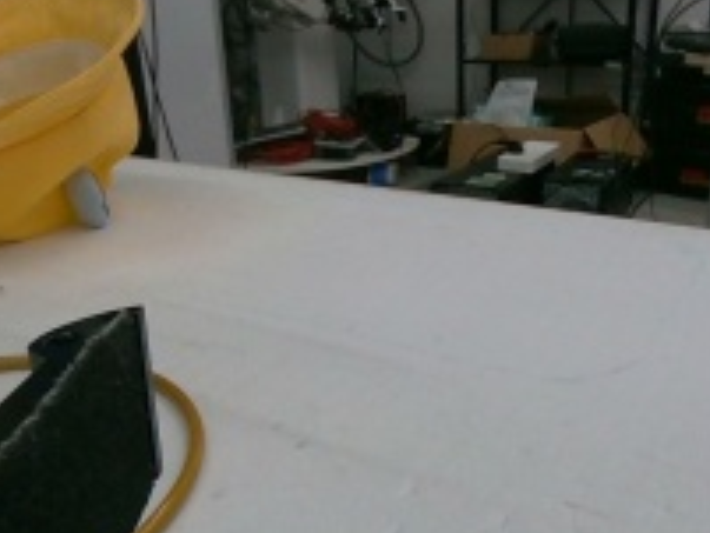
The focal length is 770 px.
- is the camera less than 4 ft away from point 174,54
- no
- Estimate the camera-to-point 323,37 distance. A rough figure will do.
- 10 ft
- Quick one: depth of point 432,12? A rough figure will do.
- 11 ft
